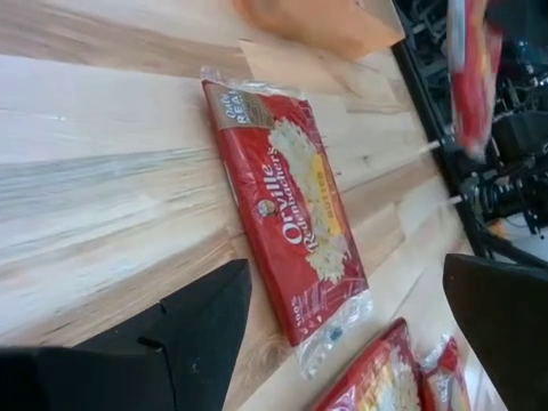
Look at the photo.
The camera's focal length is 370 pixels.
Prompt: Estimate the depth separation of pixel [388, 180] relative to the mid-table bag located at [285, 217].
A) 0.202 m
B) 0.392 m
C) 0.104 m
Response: A)

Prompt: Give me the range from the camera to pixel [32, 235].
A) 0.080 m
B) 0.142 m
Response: B)

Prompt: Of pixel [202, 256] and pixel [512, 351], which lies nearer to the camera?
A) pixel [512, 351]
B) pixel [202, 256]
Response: A)

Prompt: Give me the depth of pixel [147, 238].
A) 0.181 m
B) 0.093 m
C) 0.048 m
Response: A)

